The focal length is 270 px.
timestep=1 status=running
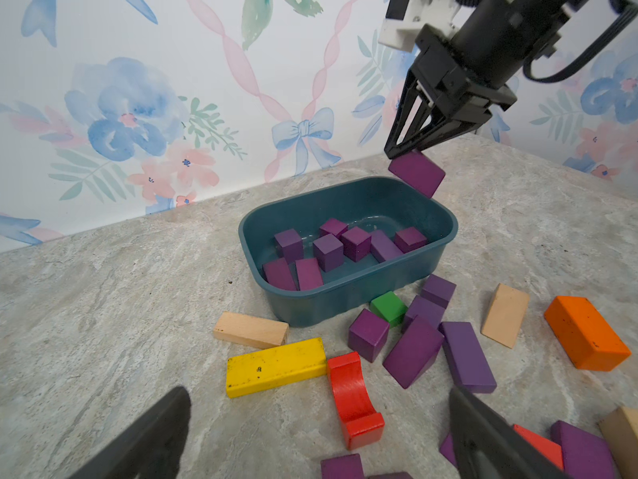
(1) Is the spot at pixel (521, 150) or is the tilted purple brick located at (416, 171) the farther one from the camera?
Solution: the spot at pixel (521, 150)
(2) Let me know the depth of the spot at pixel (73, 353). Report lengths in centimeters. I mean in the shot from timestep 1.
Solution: around 27.6 cm
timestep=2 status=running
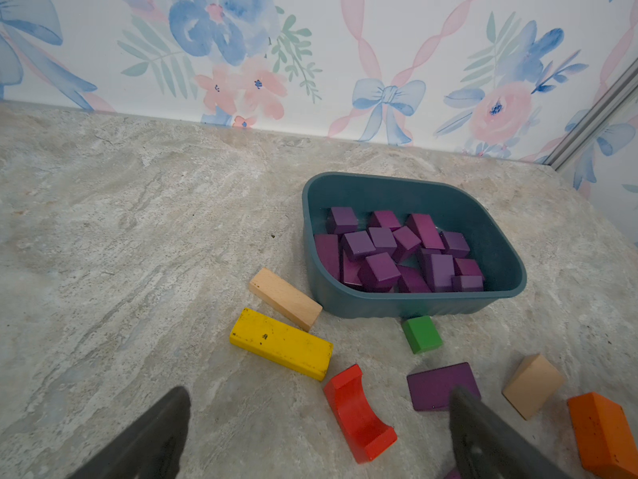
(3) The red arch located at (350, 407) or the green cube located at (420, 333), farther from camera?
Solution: the green cube
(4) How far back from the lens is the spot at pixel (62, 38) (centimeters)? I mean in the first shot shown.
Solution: around 35.7 cm
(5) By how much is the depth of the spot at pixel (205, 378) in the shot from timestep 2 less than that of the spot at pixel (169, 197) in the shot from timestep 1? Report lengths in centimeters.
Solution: 28.6 cm
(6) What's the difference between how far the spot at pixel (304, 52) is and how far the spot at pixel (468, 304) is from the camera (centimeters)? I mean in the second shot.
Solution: around 15.9 cm
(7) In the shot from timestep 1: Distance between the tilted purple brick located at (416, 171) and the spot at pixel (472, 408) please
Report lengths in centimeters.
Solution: around 24.4 cm
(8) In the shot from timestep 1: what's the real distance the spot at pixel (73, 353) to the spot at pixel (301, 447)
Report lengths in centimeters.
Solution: around 25.2 cm
